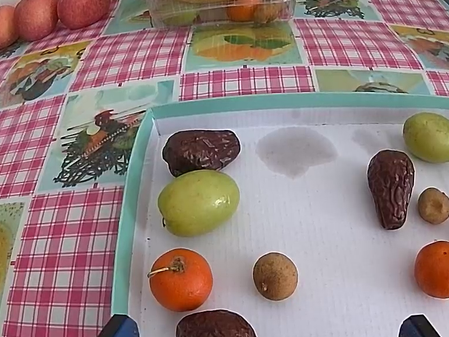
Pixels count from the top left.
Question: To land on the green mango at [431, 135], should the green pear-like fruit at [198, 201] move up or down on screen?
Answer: up

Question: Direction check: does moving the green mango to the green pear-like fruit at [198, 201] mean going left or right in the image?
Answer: left

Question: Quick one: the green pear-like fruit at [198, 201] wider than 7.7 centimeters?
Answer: no

